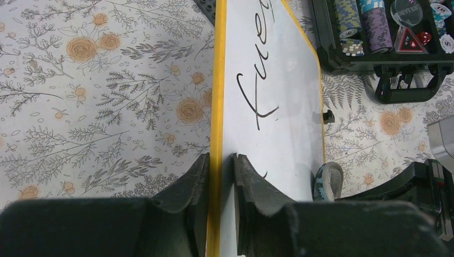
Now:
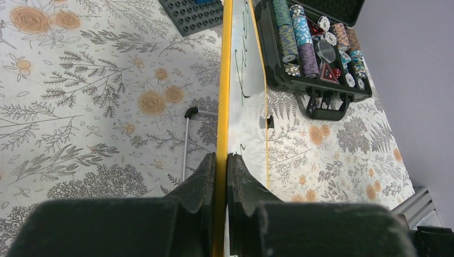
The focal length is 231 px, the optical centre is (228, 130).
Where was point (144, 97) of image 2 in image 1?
[182, 105]
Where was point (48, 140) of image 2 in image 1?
[104, 156]
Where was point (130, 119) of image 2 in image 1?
[170, 129]
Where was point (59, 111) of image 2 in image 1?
[110, 129]
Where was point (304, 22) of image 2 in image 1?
out of view
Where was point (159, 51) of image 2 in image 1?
[195, 54]
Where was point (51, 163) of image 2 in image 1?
[108, 176]
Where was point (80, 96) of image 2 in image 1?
[125, 113]
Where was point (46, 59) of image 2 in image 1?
[96, 83]
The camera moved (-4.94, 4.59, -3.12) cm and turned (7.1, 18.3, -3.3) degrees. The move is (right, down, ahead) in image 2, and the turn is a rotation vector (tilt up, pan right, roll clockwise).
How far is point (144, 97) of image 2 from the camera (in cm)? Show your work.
In image 1: (182, 105)
Lens distortion: small
Corrected for the turn = (182, 105) rotated by (-7.1, -18.3, 3.3) degrees = (99, 127)
Shift in x = 99 - 144 = -45 px
Pixels from centre = 99 - 228 = -129 px
Depth = (focal length * move right - pixels from centre * move ahead) / shift = (231 * (-4.94) - (-129) * (-3.12)) / (-45) = (-1141.14 - 402.48) / (-45) = -1543.62 / (-45) = 34.3 cm
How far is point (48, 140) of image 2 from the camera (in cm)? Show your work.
In image 1: (104, 156)
Lens distortion: small
Corrected for the turn = (104, 156) rotated by (-7.1, -18.3, 3.3) degrees = (-24, 186)
Shift in x = -24 - 48 = -72 px
Pixels from centre = -24 - 228 = -252 px
Depth = (focal length * move right - pixels from centre * move ahead) / shift = (231 * (-4.94) - (-252) * (-3.12)) / (-72) = (-1141.14 - 786.24) / (-72) = -1927.38 / (-72) = 26.8 cm
